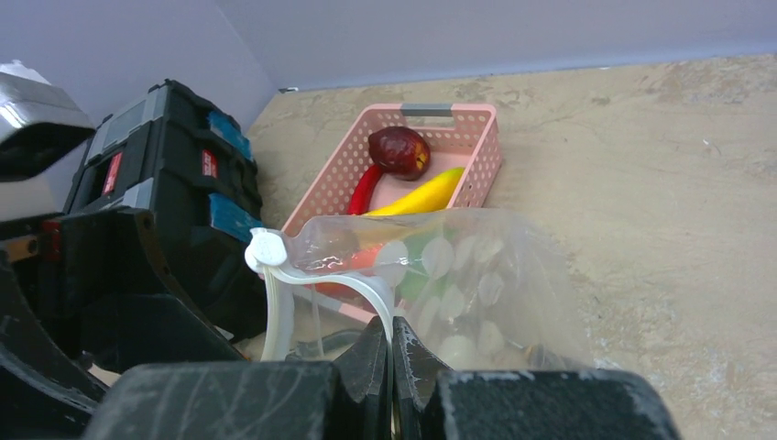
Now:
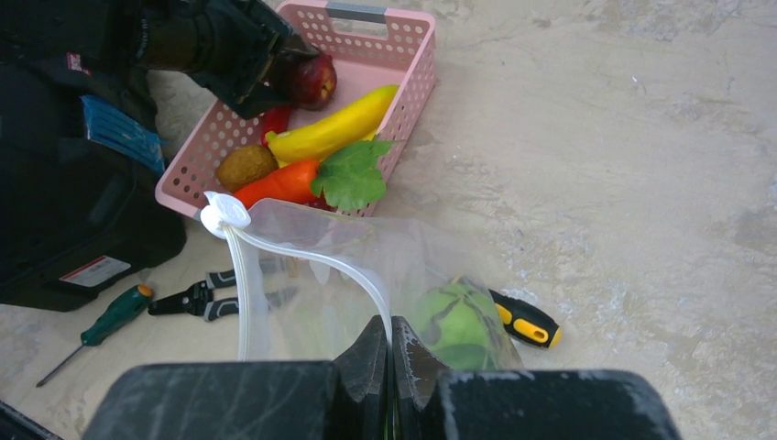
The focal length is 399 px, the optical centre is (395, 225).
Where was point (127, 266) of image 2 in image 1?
[231, 336]
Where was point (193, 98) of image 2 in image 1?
[291, 191]
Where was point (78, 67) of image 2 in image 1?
[209, 173]
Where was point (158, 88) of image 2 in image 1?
[263, 185]
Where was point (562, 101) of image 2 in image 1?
[629, 169]
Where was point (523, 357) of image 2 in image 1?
hidden
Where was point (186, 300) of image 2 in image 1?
hidden
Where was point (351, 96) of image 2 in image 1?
[423, 179]
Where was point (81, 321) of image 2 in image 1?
hidden
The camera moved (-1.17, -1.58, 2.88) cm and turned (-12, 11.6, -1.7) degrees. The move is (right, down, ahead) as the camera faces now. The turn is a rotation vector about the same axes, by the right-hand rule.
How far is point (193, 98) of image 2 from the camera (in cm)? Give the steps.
In image 1: (291, 191)
Lens distortion: small
With the camera's turn undone = (291, 191) rotated by (12, -11.6, 1.7) degrees = (194, 92)
Shift in y = 92 - 98 = -6 px, too small to triangulate
Estimated depth ≈ 57.9 cm
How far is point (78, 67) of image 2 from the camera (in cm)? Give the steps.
In image 1: (209, 173)
Lens distortion: small
With the camera's turn undone = (209, 173) rotated by (12, -11.6, 1.7) degrees = (87, 63)
Shift in x = 87 - 78 = 9 px, too small to triangulate
Estimated depth ≈ 41.4 cm
